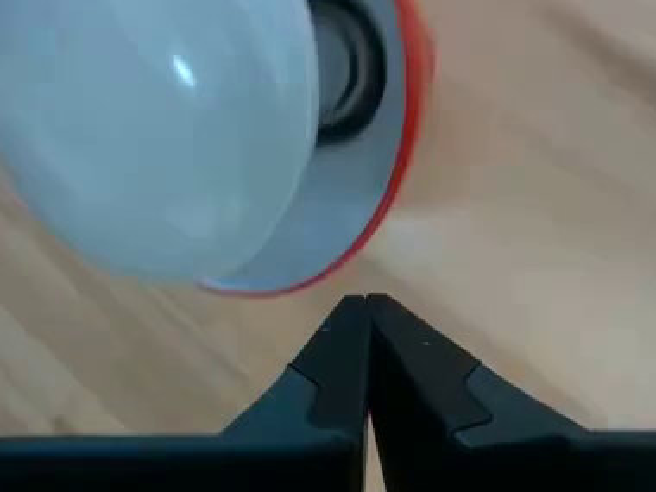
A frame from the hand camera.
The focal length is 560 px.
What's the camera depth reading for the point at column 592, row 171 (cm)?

23.1 centimeters

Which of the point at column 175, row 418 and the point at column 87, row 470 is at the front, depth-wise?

The point at column 87, row 470

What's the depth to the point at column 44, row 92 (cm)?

11.4 centimeters

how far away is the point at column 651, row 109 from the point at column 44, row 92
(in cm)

21.6 centimeters

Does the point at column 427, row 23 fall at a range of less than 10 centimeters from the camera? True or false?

False

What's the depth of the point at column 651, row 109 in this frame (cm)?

21.9 centimeters

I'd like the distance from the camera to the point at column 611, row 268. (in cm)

23.4 centimeters

